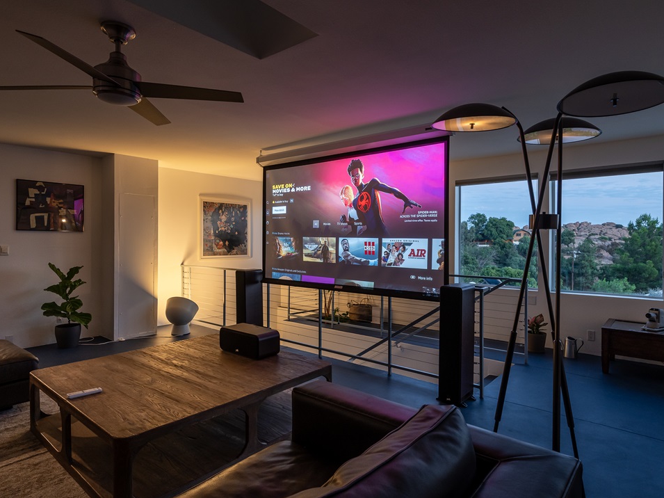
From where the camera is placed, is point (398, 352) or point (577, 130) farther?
point (398, 352)

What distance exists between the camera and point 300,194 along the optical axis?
4820 mm

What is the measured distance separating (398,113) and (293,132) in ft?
3.82

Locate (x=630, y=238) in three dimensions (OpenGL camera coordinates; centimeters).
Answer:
(344, 13, -465)

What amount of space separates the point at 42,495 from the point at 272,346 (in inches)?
56.1

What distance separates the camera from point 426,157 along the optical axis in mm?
3740

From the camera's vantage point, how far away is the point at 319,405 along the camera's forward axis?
1694 millimetres

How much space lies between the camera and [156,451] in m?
2.34

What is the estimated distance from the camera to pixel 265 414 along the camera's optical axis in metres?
2.89

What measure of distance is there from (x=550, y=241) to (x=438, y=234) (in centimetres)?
220

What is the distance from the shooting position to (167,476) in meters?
2.09

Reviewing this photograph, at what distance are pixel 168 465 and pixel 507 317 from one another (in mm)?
4550

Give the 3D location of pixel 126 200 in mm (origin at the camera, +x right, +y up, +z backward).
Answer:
(-2669, 629, -5276)

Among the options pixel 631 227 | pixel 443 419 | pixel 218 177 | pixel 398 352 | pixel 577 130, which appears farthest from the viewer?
pixel 218 177

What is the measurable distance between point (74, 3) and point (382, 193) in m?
2.88

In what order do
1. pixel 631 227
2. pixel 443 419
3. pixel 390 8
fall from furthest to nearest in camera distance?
1. pixel 631 227
2. pixel 390 8
3. pixel 443 419

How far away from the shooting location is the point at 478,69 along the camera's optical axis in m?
2.56

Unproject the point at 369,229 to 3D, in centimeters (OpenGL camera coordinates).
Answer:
(39, 21, -423)

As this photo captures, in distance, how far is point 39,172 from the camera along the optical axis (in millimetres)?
4942

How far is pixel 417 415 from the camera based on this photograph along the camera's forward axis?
1.16 metres

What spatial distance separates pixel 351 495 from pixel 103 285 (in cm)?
557

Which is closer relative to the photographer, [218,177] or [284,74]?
[284,74]

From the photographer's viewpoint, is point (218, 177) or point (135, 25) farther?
point (218, 177)
